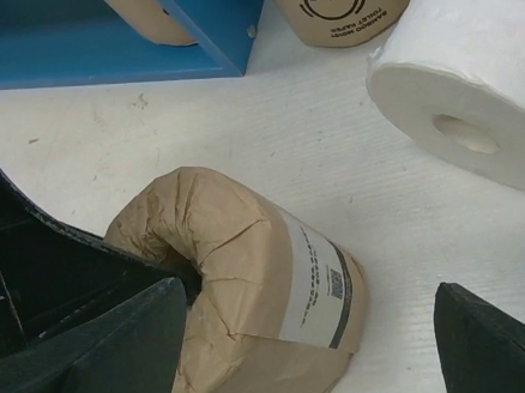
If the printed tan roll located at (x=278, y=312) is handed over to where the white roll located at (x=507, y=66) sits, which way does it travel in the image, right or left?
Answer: right
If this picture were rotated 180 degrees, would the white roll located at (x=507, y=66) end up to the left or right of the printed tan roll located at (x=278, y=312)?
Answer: left
